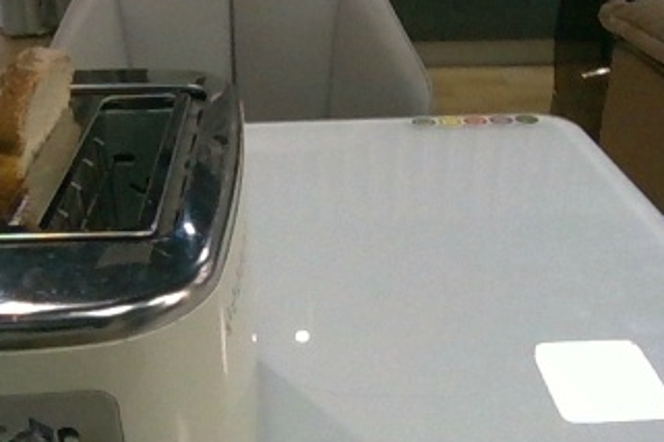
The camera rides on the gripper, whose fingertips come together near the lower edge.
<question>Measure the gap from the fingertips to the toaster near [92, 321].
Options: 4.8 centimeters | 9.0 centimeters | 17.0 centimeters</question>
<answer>17.0 centimeters</answer>
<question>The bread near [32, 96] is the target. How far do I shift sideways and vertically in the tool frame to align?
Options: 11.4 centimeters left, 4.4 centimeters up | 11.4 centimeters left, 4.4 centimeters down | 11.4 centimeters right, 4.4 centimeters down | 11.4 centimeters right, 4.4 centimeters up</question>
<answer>11.4 centimeters left, 4.4 centimeters down</answer>
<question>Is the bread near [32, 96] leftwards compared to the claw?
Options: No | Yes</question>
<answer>Yes</answer>
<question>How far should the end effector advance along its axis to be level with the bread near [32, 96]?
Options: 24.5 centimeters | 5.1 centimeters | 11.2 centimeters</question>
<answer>24.5 centimeters</answer>
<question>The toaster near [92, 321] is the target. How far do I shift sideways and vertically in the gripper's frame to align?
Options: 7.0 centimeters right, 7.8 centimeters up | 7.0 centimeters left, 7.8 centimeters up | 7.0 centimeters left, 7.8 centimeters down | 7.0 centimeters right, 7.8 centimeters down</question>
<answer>7.0 centimeters left, 7.8 centimeters down</answer>
